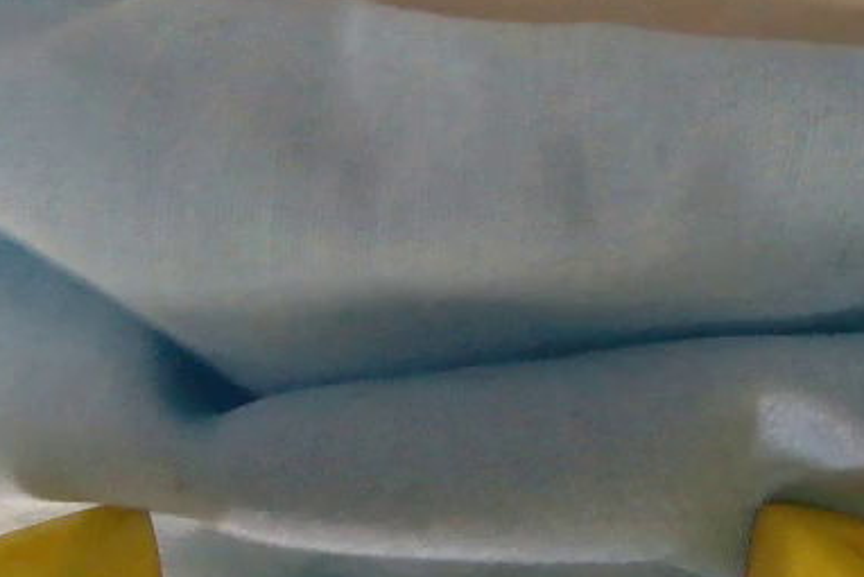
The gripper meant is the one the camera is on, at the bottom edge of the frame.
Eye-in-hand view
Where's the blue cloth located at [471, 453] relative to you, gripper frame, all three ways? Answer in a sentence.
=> Seen from the gripper's frame, the fingertips reach the blue cloth located at [471, 453] by moving 2 millimetres right, 12 millimetres up and 1 millimetre forward.
